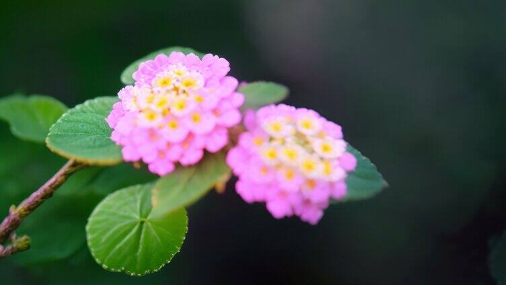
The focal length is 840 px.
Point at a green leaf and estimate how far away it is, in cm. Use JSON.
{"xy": [134, 232], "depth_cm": 20.4}
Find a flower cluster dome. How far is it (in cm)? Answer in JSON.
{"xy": [176, 111], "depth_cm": 17.5}
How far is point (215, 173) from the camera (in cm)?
17.4
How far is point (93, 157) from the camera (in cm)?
17.9
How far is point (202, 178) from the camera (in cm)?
17.4
